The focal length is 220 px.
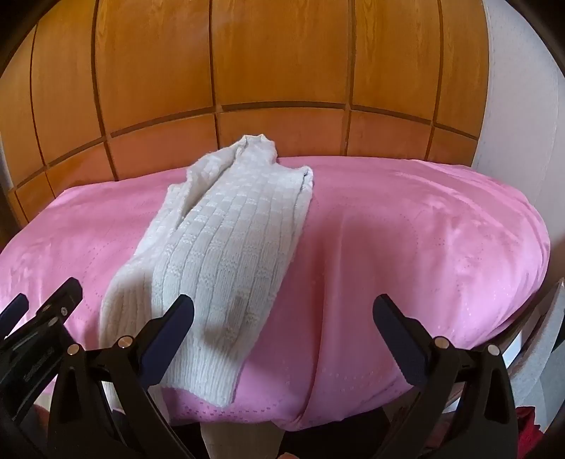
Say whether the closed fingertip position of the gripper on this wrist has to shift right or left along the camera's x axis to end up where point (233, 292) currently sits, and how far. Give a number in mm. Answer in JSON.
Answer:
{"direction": "left", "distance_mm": 42}

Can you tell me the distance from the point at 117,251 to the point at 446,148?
1068mm

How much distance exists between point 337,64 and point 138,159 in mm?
648

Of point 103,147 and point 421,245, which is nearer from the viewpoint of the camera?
point 421,245

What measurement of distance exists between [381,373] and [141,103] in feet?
2.49

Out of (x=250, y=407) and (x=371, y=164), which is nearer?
(x=250, y=407)

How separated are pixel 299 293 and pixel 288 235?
6.7 centimetres

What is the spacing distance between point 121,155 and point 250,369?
700 mm

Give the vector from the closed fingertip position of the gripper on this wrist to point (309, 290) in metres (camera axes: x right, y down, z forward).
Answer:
(0.030, 0.023, 0.103)

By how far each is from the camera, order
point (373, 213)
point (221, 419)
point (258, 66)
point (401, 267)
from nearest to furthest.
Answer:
point (221, 419)
point (401, 267)
point (373, 213)
point (258, 66)

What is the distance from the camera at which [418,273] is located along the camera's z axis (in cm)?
24.4

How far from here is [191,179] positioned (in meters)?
0.30

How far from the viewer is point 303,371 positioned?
0.17m

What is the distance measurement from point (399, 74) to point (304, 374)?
0.77 meters

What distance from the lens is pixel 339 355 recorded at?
0.18 meters

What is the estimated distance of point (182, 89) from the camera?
44.3 centimetres

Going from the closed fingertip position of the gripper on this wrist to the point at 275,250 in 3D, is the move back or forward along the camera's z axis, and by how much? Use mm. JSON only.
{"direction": "forward", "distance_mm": 89}

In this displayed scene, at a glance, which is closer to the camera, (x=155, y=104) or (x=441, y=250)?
(x=441, y=250)

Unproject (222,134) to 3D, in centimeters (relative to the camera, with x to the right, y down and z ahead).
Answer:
(-16.4, -28.8, 55.4)

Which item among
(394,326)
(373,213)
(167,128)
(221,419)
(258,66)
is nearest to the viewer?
(394,326)

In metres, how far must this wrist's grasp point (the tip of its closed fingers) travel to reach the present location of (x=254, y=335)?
0.07

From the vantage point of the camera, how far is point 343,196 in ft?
1.24

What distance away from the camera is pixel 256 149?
474 mm

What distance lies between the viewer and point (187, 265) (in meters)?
0.18

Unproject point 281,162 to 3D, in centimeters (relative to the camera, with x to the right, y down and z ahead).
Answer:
(0.2, -19.8, 56.1)

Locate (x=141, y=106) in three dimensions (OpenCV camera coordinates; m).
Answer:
(-0.397, -0.368, 0.440)

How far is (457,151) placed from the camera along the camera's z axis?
650 millimetres
